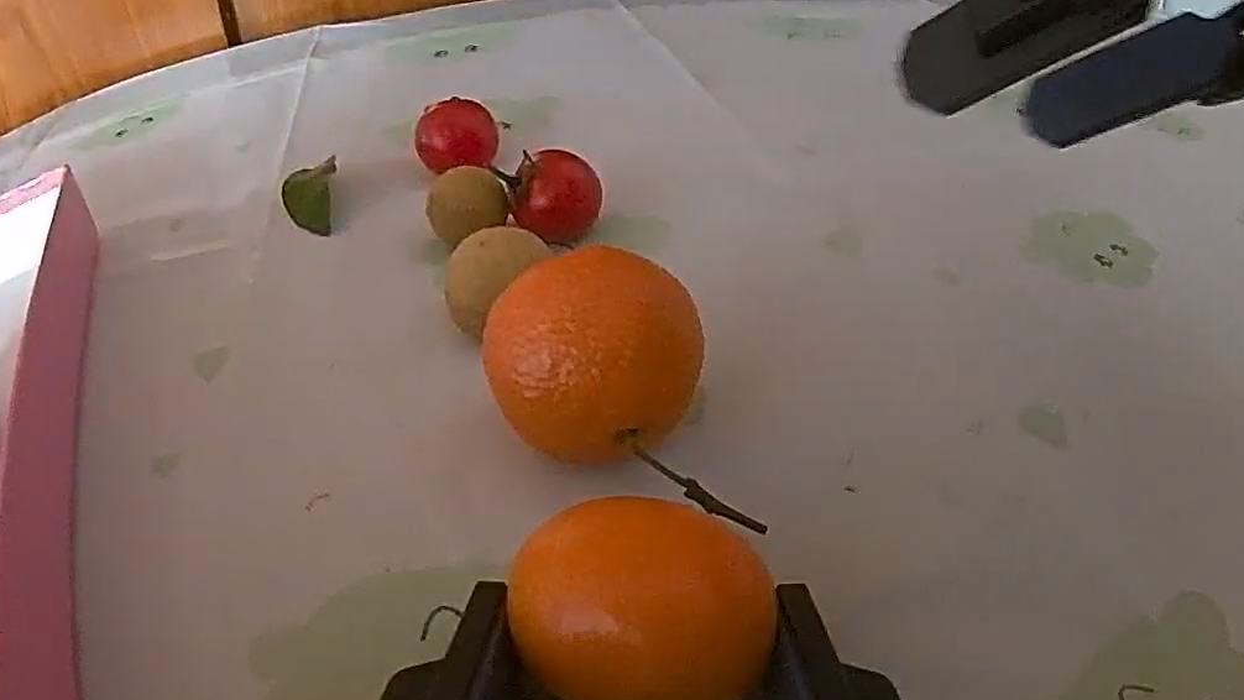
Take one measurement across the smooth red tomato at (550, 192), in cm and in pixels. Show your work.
True span ~ 2.5 cm
Edges: (517, 176), (597, 215)
Span in pixels = sqrt((597 - 517)**2 + (215 - 176)**2) = 89 px
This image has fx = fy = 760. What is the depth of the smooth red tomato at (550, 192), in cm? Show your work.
Distance from the camera = focal length * true span / span in pixels = 760 * 2.5 / 89 = 21.3 cm
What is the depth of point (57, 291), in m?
0.162
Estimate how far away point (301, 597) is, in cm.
12.8
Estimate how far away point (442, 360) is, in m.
0.175
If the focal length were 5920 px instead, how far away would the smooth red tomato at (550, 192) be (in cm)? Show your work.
Distance from the camera = focal length * true span / span in pixels = 5920 * 2.5 / 89 = 166.3 cm
